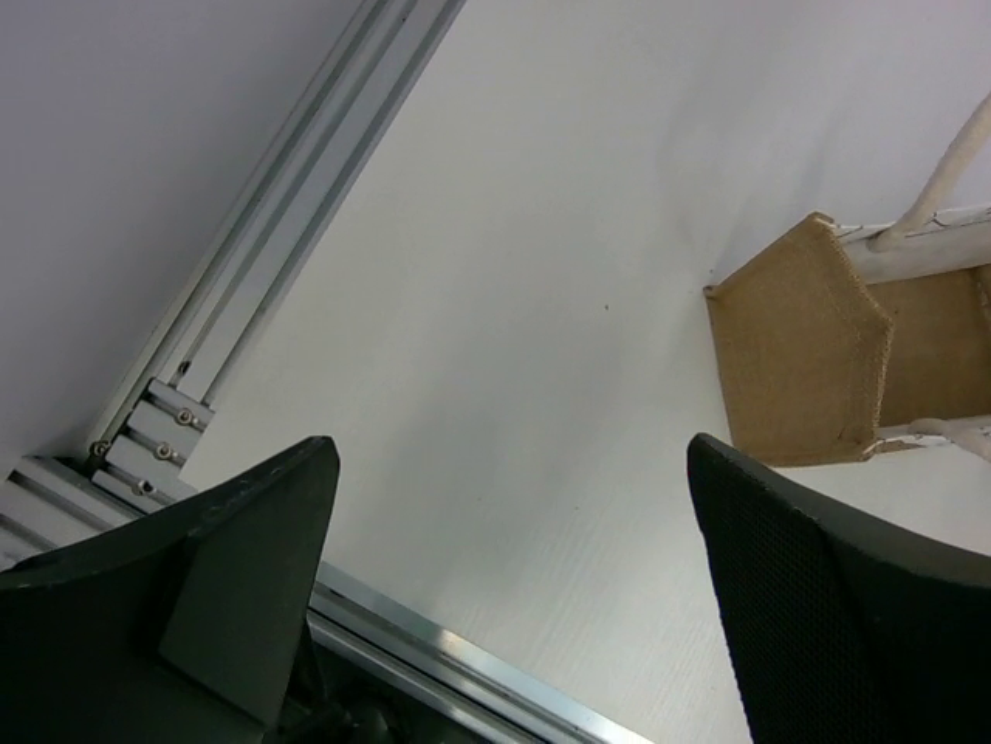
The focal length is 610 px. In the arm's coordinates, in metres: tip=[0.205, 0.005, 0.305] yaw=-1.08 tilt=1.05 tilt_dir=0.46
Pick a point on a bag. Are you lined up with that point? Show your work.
Bag: pixel (852, 332)
Going straight down, the gripper lands at: (495, 470)
Offset right in the picture ≈ 0.183 m
Offset up in the picture ≈ 0.067 m
Picture right, in the arm's axes = (cos(yaw), sin(yaw)) = (cos(-1.08), sin(-1.08)) = (0.471, -0.882)
Picture up, in the arm's axes = (-sin(yaw), cos(yaw)) = (0.882, 0.471)
Move = offset right × picture right + offset up × picture up = 0.183 × (0.471, -0.882) + 0.067 × (0.882, 0.471) = (0.145, -0.130) m
Target = tip + move = (0.205, 0.005) + (0.145, -0.130) = (0.350, -0.125) m
Length of the move = √(0.145² + (-0.130)²) = 0.195 m
Lined up (within 0.02 m)? 0.195 ≥ 0.02, so no
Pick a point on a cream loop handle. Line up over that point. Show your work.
Cream loop handle: pixel (968, 140)
Going straight down, the gripper lands at: (495, 470)
Offset right in the picture ≈ 0.209 m
Offset up in the picture ≈ 0.141 m
Picture right, in the arm's axes = (cos(yaw), sin(yaw)) = (cos(-1.08), sin(-1.08)) = (0.471, -0.882)
Picture up, in the arm's axes = (-sin(yaw), cos(yaw)) = (0.882, 0.471)
Move = offset right × picture right + offset up × picture up = 0.209 × (0.471, -0.882) + 0.141 × (0.882, 0.471) = (0.223, -0.118) m
Target = tip + move = (0.205, 0.005) + (0.223, -0.118) = (0.428, -0.113) m
Length of the move = √(0.223² + (-0.118)²) = 0.252 m
Lined up to begin with (within 0.02 m)? 0.252 ≥ 0.02, so no
